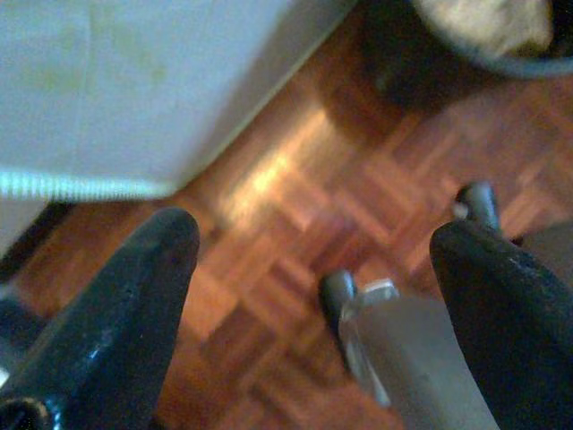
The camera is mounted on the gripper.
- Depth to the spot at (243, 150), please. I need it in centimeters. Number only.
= 61.4
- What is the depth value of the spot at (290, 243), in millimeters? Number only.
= 622
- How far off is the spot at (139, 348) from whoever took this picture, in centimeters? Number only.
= 6.4
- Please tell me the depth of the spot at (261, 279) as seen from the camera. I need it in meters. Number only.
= 0.623
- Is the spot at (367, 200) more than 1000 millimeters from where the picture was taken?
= no
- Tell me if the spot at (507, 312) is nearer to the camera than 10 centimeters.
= yes
